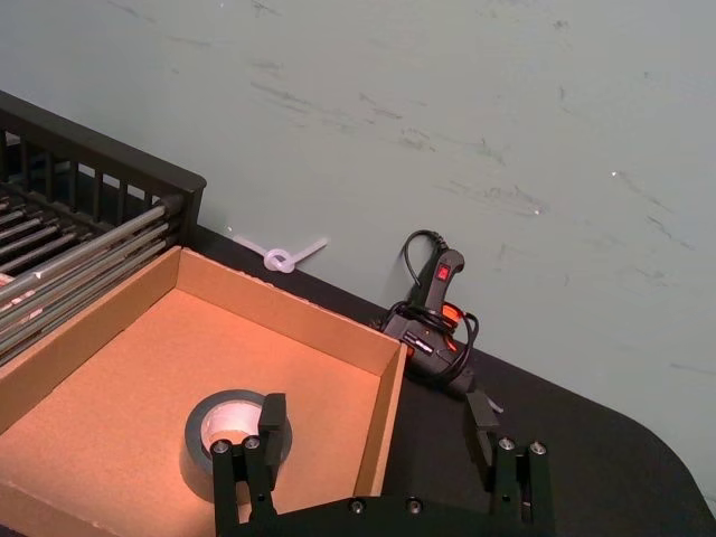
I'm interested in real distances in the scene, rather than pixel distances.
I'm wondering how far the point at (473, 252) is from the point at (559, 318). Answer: 10.2 cm.
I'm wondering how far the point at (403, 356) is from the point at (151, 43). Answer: 35.5 cm.
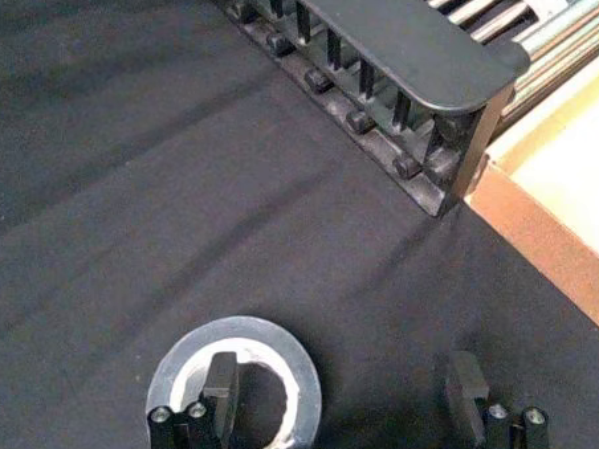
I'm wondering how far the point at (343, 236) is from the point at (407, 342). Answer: 5.2 cm.
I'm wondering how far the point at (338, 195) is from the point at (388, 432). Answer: 10.1 cm.
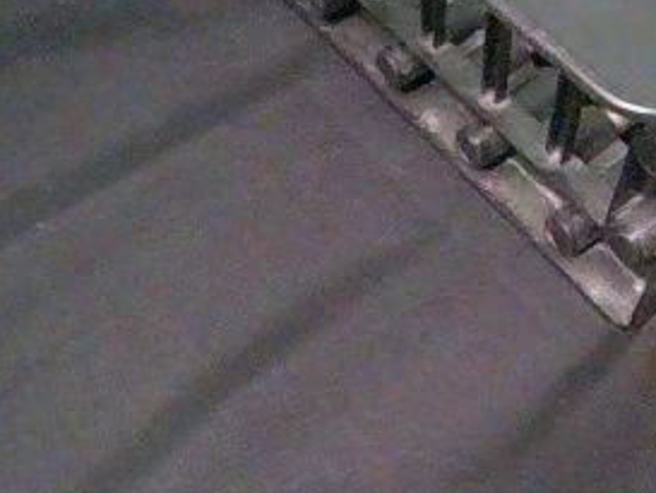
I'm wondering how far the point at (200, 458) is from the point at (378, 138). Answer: 9.4 cm.
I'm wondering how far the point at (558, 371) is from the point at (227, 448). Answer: 7.6 cm.
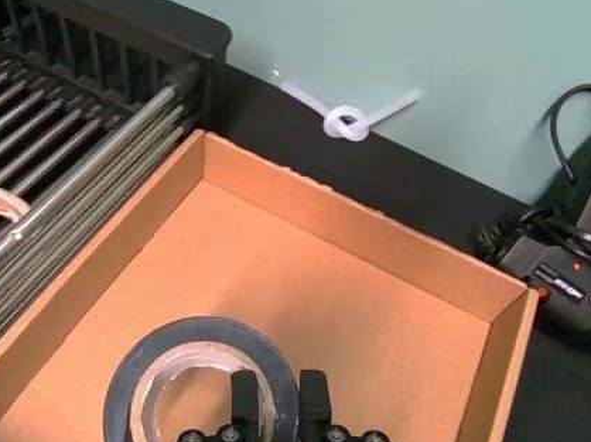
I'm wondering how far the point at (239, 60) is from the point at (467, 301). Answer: 23.5 cm.
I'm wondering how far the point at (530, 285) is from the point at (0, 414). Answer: 26.6 cm.
